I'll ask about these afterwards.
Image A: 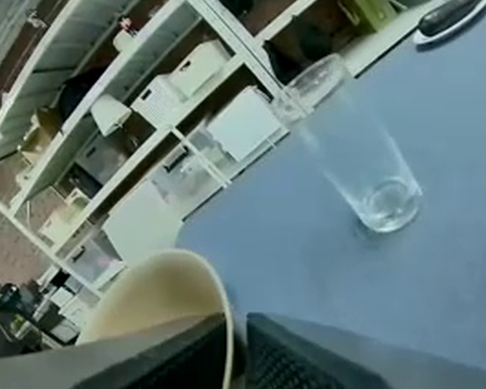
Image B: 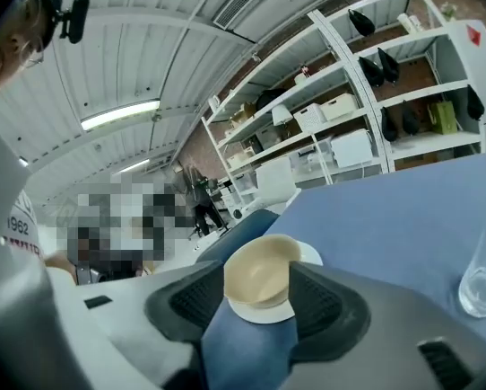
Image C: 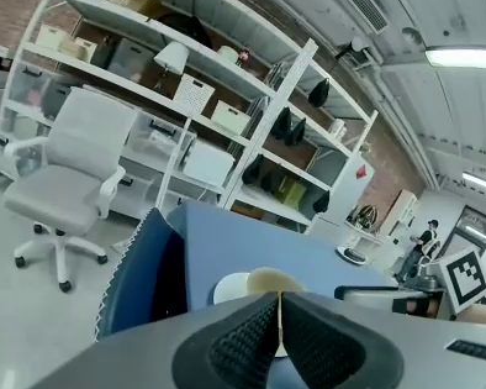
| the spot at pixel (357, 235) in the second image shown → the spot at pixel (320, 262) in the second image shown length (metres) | 0.1 |
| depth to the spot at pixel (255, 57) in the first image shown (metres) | 1.2 |
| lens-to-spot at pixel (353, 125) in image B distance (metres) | 1.1 |
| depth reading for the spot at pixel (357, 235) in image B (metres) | 0.2 |
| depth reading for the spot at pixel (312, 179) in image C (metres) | 1.7 |
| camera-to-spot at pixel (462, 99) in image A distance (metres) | 0.2 |
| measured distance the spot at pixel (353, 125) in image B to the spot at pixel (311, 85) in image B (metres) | 0.7 |
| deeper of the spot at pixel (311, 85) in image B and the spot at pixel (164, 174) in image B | spot at pixel (164, 174) in image B |
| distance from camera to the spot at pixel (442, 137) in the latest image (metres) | 2.0 |
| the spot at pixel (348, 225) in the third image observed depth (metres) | 2.2 |
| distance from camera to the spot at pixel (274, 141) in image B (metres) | 1.4 |
